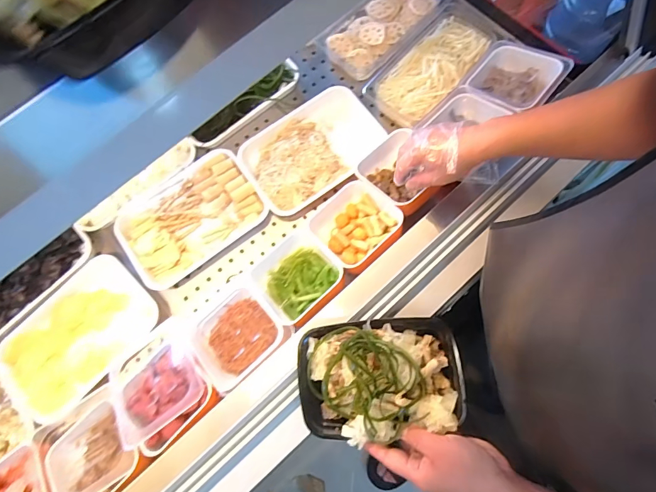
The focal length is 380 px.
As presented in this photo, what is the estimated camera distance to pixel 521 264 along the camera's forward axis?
1.398ft

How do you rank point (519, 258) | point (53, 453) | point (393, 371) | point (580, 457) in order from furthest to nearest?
point (53, 453)
point (393, 371)
point (519, 258)
point (580, 457)

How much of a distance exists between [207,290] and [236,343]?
5.56 inches

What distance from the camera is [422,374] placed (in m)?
0.471

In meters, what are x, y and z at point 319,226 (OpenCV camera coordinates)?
(-0.016, -0.041, 0.800)

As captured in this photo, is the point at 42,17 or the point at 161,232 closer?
the point at 42,17

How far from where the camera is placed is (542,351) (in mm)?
395

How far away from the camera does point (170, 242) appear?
0.832 m

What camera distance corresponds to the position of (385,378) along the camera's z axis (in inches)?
18.63

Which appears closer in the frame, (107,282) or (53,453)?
(53,453)

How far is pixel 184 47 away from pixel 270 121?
0.703m

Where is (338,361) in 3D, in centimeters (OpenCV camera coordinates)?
(1.4, 15.3, 50.1)

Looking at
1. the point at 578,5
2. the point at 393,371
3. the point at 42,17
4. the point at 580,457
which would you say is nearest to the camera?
the point at 42,17

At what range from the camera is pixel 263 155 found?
876 mm

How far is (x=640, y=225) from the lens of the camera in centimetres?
27.6

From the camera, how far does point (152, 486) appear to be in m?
0.796

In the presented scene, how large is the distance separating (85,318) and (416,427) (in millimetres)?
735

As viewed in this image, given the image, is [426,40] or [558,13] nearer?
[426,40]

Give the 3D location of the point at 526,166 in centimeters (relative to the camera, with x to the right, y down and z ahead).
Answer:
(31.1, -12.4, 58.3)

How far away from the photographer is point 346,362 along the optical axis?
486 millimetres

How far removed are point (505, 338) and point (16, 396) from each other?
0.914m

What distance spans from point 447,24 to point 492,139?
1.821ft

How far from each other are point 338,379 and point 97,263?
2.086ft
